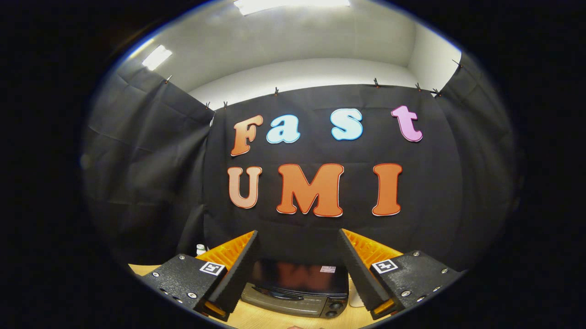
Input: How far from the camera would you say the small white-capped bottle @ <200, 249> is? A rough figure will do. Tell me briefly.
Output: About 18 inches.
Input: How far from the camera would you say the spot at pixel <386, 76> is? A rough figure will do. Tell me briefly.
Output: About 57 inches.
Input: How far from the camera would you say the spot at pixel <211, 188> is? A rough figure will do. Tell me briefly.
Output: About 37 inches.
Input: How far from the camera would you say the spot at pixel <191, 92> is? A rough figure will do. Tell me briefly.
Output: About 94 inches.
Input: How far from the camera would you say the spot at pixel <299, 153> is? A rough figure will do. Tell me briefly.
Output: About 31 inches.
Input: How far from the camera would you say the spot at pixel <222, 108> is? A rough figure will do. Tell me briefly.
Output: About 44 inches.
